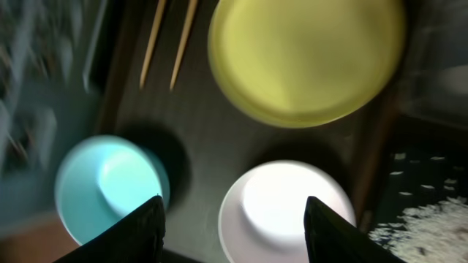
Find the gripper displacement, left-right and up-down in the camera view, that aligns it with the yellow plate at 304,53. Give it in centimetres.
=> Right by 7.7 cm and up by 4.0 cm.
how far ahead of the gripper tips is the yellow plate at 304,53 along its axis
Give it in centimetres.
=> 19.6 cm.
Forward gap along the approach axis between gripper tips and the blue bowl at 112,175? Give it in centimetres.
=> 16.5 cm.
